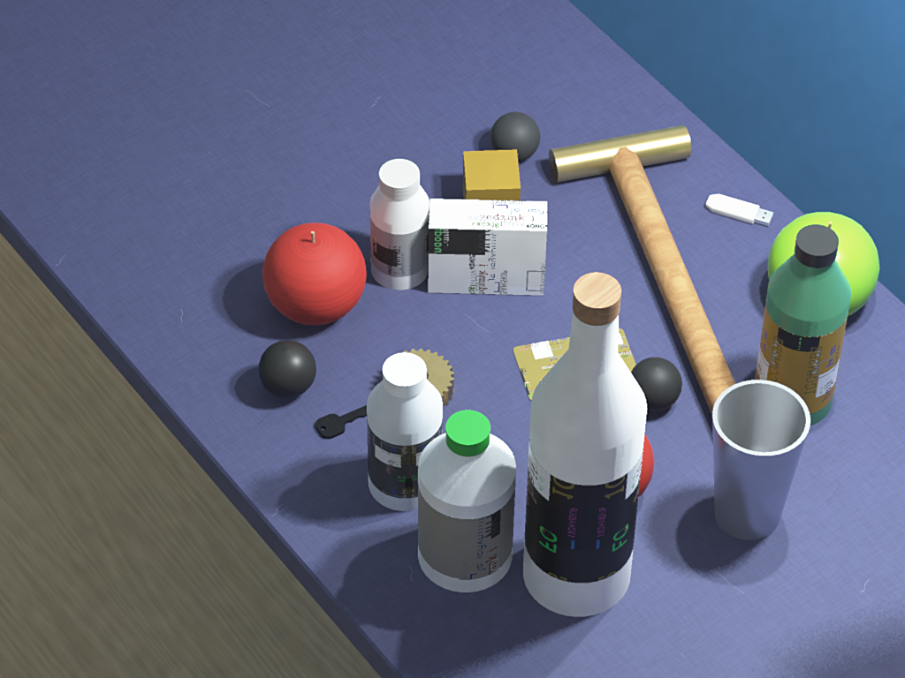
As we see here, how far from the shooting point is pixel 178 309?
219.9 cm

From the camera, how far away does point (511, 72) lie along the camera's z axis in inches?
93.33

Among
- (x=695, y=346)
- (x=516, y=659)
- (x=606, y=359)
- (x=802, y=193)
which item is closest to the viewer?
(x=606, y=359)

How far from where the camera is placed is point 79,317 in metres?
2.216

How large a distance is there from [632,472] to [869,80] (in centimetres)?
79.4

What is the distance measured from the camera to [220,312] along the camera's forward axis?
2197 mm

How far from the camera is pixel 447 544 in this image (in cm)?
199.2

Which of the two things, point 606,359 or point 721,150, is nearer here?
point 606,359

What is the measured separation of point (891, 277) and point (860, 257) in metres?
0.579

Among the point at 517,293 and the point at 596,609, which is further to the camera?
the point at 517,293

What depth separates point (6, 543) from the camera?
3.136m

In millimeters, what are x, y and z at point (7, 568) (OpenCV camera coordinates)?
(-479, 247, 3114)

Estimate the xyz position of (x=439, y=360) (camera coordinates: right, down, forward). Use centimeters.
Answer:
(-1.0, 1.6, 214.7)

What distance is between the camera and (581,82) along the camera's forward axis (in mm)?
2364

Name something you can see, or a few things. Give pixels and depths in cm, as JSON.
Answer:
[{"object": "plug", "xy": [738, 209], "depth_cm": 226.3}, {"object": "bottle", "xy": [400, 430], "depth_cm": 200.9}]

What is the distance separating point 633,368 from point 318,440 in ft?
0.778

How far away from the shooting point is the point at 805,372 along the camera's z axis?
208.2 centimetres

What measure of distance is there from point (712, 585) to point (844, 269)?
10.68 inches
